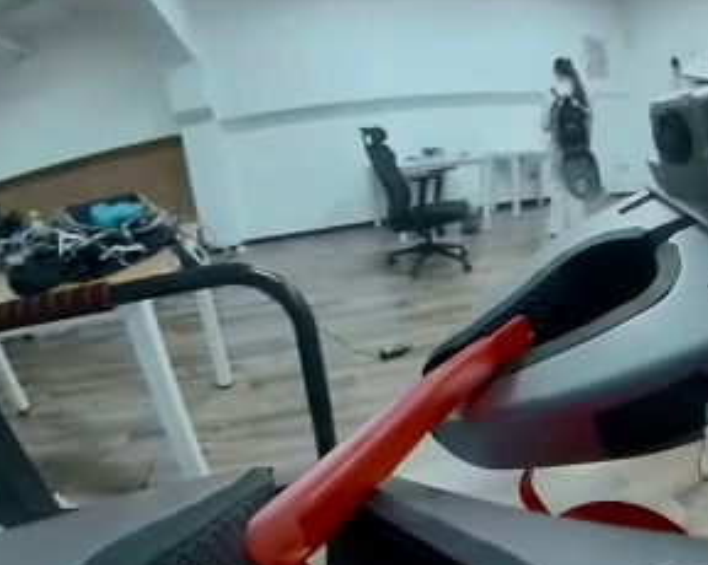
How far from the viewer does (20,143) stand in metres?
3.153

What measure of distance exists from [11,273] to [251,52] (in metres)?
3.817

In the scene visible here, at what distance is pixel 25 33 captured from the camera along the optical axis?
272.8cm

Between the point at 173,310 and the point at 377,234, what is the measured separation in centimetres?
239.9

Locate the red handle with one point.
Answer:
[387, 428]

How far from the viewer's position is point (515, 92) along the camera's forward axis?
14.152 ft

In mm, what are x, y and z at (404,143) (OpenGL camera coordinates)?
(624, 1639, -4324)

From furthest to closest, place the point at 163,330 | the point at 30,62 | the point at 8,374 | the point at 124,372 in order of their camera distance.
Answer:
1. the point at 30,62
2. the point at 163,330
3. the point at 124,372
4. the point at 8,374

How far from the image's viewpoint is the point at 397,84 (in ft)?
13.178

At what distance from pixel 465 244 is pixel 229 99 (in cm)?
289.1

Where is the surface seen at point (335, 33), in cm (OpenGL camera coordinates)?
(-12.1, 273.9, -367.2)

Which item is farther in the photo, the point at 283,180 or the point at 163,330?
the point at 283,180

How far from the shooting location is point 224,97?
365.1 cm

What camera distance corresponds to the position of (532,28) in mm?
4058

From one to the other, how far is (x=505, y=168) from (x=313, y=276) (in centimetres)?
304.6

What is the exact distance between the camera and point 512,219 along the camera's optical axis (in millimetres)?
4298

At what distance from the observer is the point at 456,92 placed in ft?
13.702

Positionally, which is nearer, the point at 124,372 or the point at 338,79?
the point at 124,372
